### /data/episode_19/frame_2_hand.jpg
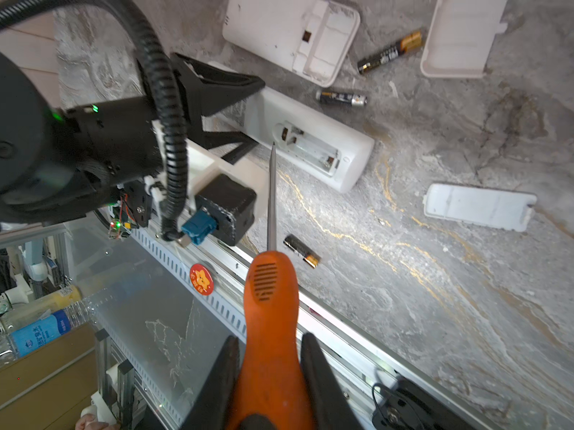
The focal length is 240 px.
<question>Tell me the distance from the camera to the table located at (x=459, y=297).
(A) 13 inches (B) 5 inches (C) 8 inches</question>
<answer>C</answer>
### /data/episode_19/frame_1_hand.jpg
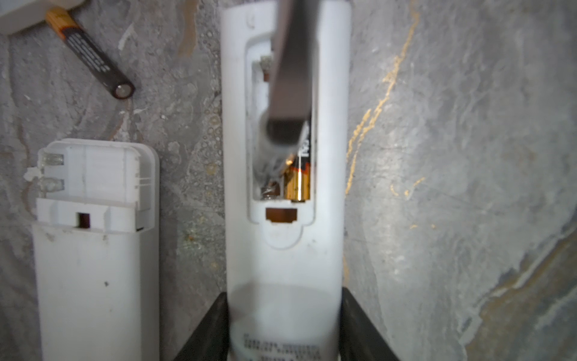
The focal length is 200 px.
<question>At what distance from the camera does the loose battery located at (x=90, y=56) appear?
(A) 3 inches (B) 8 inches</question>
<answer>A</answer>
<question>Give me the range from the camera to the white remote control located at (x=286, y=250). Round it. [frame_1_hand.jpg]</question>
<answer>3 inches</answer>
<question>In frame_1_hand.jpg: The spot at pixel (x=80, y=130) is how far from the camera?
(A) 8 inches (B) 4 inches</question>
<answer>B</answer>
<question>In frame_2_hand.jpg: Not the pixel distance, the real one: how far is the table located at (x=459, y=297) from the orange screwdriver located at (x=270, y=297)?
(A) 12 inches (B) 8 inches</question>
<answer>B</answer>
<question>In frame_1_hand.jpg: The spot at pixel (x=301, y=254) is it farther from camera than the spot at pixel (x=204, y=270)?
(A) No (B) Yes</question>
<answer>A</answer>
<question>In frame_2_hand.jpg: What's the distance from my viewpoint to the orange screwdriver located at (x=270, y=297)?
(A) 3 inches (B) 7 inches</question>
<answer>A</answer>
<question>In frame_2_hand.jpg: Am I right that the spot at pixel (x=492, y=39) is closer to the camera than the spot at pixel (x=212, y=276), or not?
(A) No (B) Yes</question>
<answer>B</answer>
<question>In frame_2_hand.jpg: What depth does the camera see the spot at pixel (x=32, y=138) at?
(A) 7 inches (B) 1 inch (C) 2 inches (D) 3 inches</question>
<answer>D</answer>
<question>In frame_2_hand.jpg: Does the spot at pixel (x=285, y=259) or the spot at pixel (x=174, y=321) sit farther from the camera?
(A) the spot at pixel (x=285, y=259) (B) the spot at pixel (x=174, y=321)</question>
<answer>B</answer>
